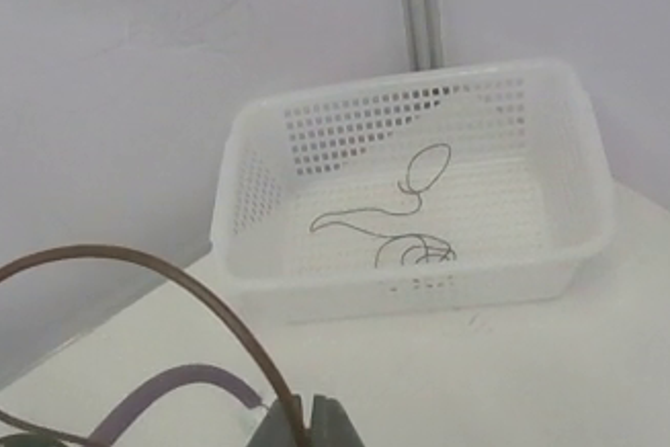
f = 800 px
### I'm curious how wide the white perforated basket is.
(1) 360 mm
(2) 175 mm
1

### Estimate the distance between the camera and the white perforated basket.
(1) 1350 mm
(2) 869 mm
2

